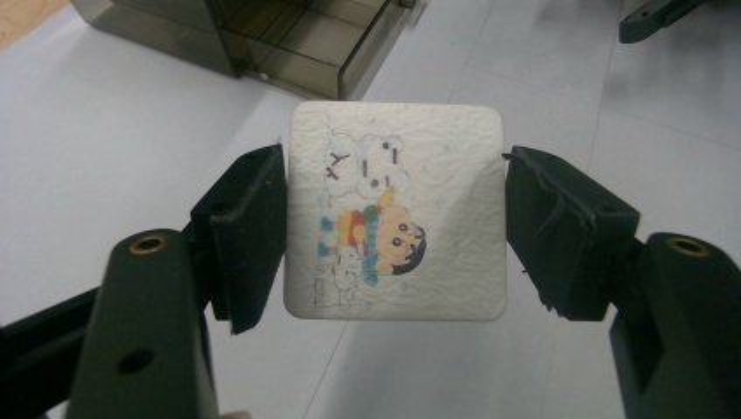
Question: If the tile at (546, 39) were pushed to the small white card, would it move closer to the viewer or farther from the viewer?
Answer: closer

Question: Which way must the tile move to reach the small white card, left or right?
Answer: left

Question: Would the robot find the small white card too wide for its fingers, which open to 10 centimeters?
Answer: no

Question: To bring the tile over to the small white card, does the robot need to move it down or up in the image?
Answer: down

